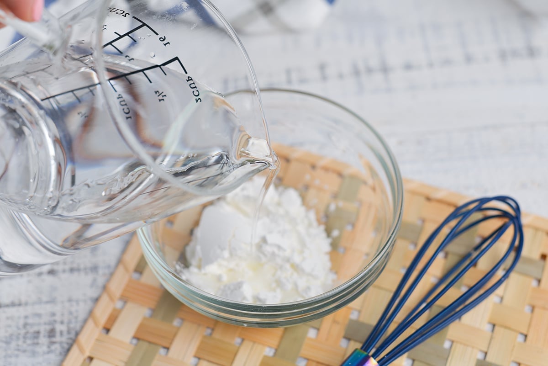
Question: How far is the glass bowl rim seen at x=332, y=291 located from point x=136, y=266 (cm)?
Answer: 12.5 cm

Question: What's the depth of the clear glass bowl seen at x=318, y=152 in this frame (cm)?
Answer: 52.3 cm

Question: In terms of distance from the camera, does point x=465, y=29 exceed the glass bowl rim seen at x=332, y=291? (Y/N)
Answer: Y

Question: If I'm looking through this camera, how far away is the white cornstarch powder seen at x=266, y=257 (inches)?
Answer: 18.0 in

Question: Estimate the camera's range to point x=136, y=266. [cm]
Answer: 47.8 cm

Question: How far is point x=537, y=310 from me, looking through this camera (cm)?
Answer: 45.5 cm

